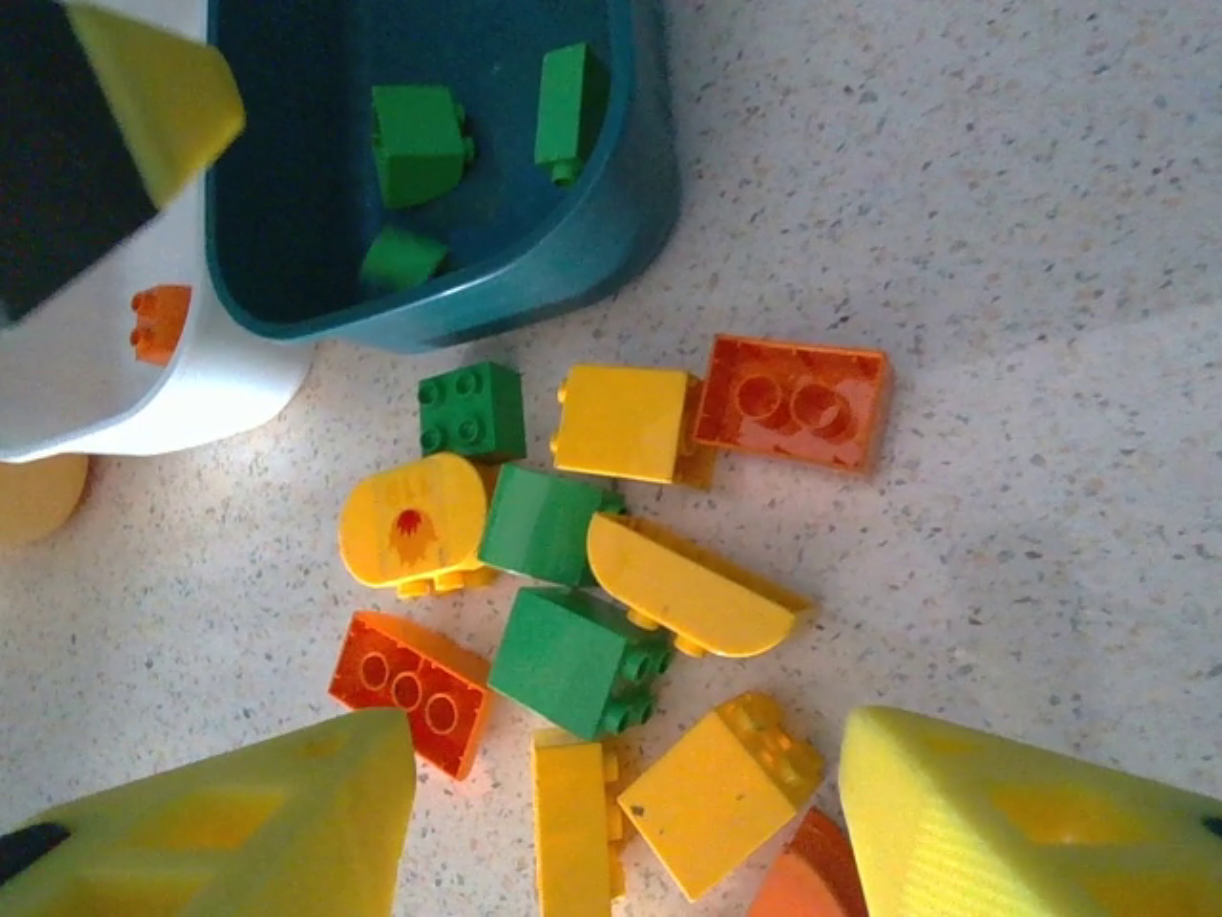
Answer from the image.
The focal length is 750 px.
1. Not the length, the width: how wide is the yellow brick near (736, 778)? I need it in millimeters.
31 millimeters
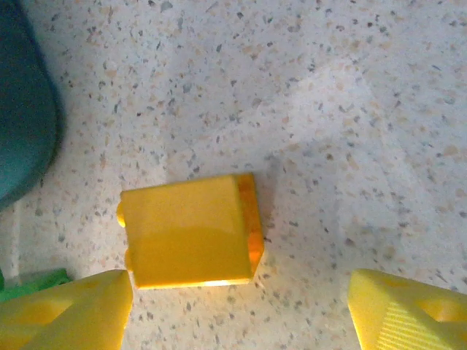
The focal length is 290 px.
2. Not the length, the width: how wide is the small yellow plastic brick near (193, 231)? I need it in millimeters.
32 millimeters
